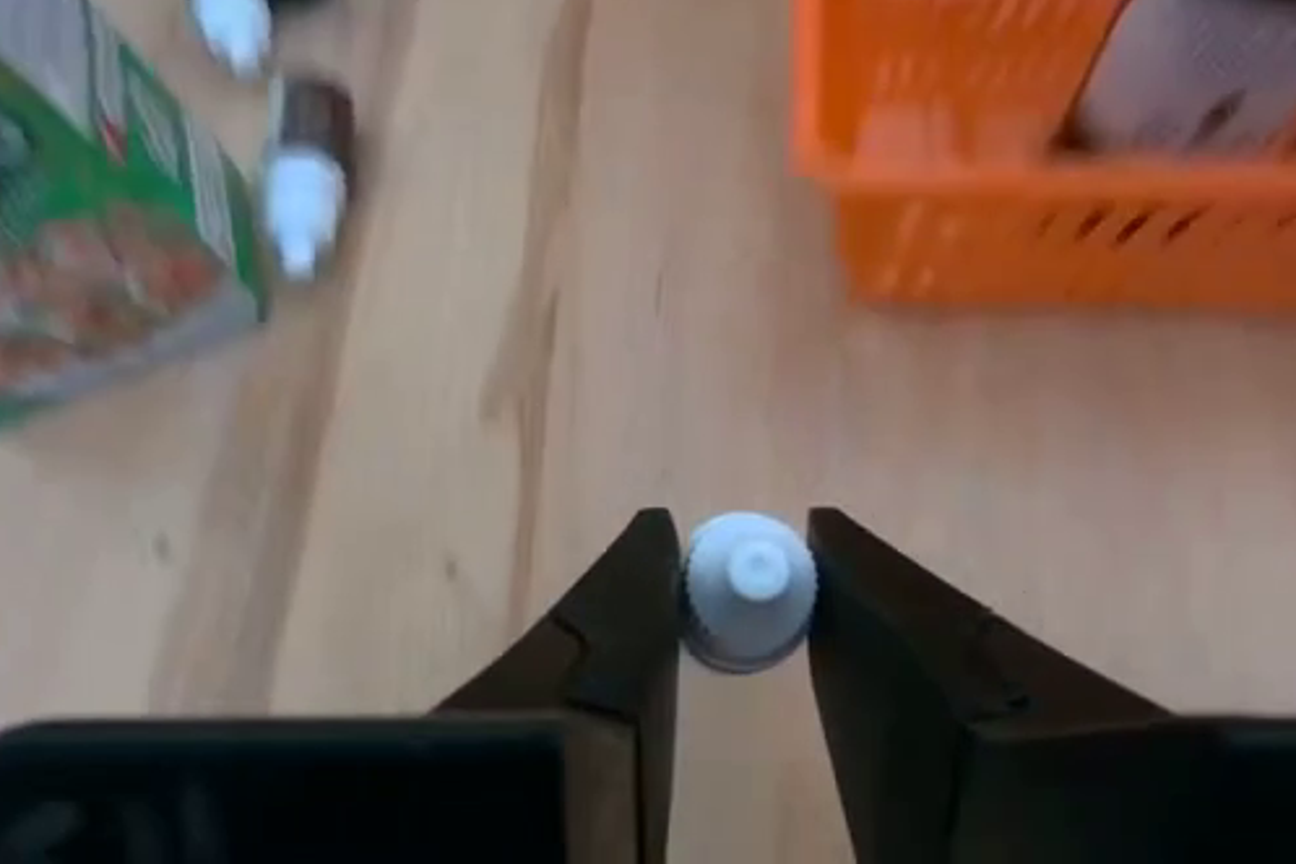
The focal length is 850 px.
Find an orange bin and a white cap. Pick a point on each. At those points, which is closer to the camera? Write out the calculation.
Orange bin: pixel (951, 16), depth ≈ 19.8 cm
White cap: pixel (748, 573), depth ≈ 8.8 cm
Comparison: 8.8 < 19.8
Answer: white cap
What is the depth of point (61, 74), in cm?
13.2
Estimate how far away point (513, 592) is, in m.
0.161
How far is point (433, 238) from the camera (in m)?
0.194
